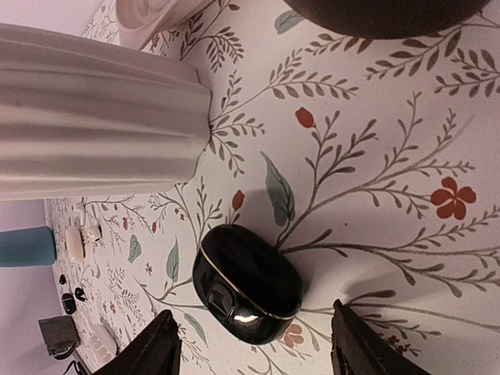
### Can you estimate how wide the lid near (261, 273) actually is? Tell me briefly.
Maybe 0.8 inches.

